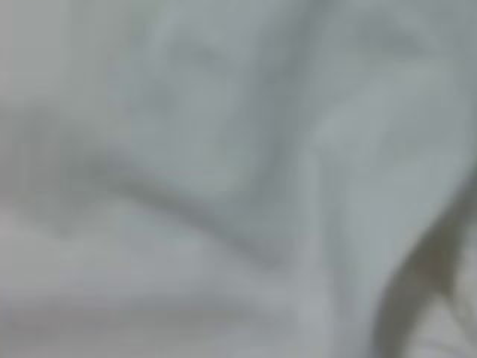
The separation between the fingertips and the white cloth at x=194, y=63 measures 19.5 centimeters.
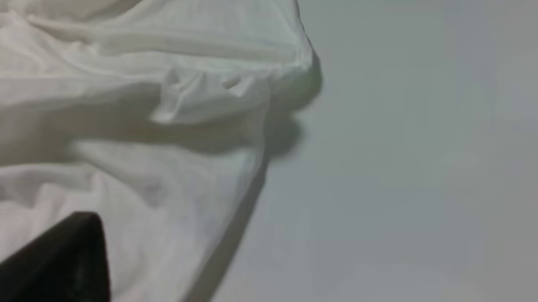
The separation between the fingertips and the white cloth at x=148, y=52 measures 38.5 centimeters.
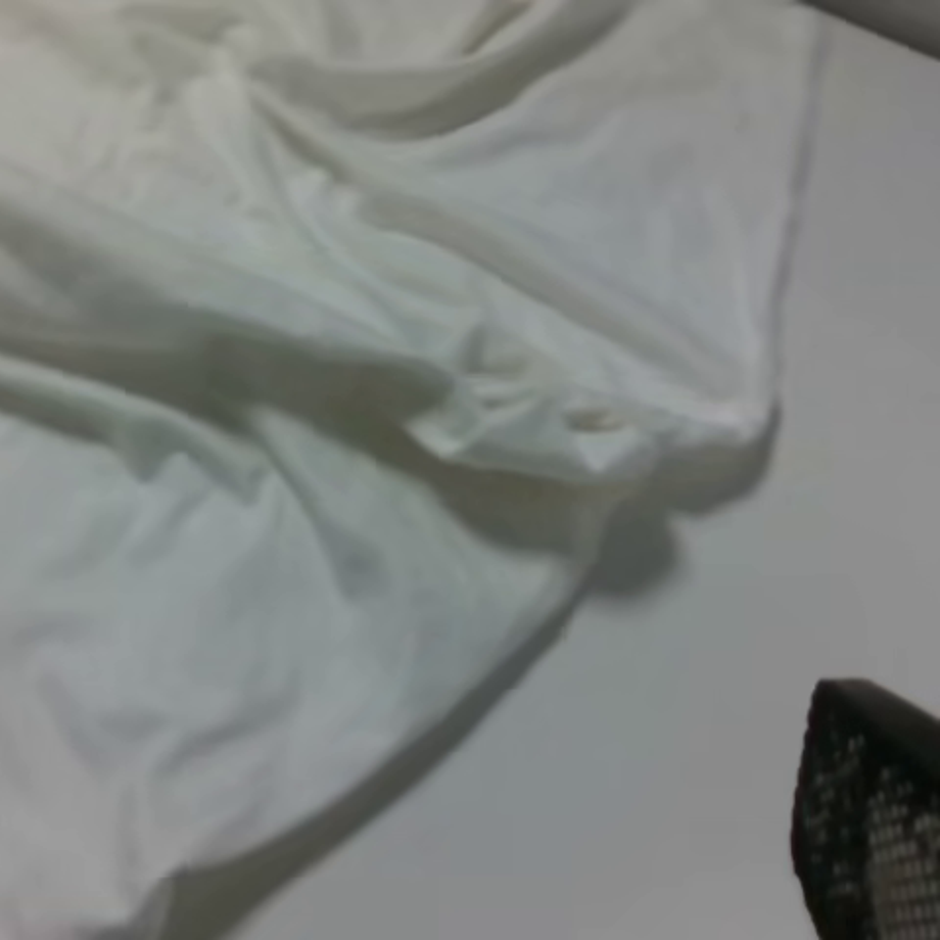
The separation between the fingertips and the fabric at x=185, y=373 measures 28.4 centimeters.
